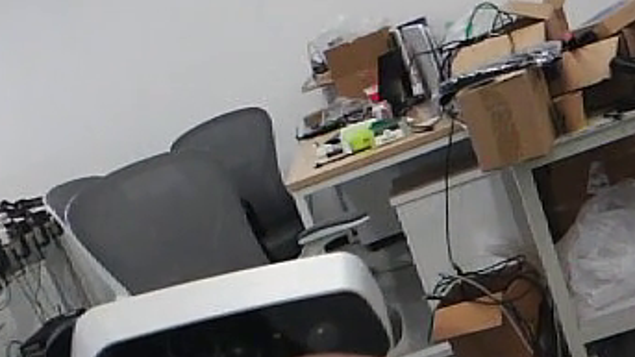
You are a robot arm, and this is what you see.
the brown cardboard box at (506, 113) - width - 19.9cm
